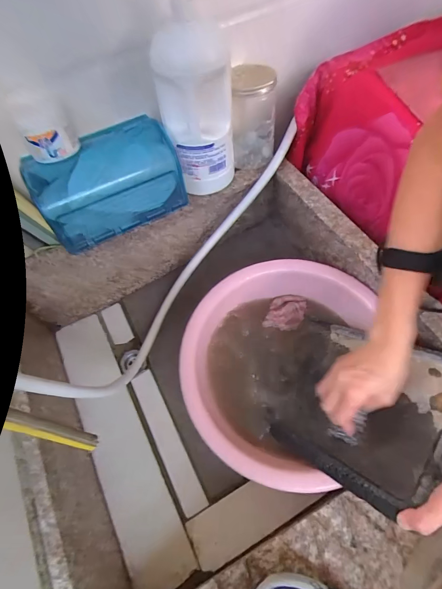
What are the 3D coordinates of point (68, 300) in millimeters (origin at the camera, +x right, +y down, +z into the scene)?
(-299, 11, 609)

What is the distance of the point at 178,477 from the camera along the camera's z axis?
1.743 feet

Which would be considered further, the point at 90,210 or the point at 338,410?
the point at 90,210

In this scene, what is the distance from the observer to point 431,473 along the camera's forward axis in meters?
0.345

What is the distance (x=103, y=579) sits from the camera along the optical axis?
405 millimetres

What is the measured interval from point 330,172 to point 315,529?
1.951ft

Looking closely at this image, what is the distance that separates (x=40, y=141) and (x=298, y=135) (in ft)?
1.480

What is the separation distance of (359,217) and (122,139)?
0.451 metres

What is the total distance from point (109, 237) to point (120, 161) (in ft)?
0.402

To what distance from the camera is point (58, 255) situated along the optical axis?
518 millimetres

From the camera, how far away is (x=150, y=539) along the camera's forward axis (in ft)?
1.602

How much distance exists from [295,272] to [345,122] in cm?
28.8

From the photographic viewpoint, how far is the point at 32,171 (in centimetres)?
44.4

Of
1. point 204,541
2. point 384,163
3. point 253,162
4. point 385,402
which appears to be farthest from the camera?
point 253,162

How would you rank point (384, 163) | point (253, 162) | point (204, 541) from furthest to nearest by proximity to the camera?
1. point (253, 162)
2. point (384, 163)
3. point (204, 541)

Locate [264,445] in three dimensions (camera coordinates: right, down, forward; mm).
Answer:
(67, 235, 484)

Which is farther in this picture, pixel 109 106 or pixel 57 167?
pixel 109 106

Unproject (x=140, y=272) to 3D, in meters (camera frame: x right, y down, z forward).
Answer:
(-0.169, -0.046, 0.656)

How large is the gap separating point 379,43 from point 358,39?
13.3 centimetres

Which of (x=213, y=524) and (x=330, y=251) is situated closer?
(x=213, y=524)

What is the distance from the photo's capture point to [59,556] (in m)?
0.332

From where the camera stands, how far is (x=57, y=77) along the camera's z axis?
43.7 centimetres

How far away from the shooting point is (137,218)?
51.9cm
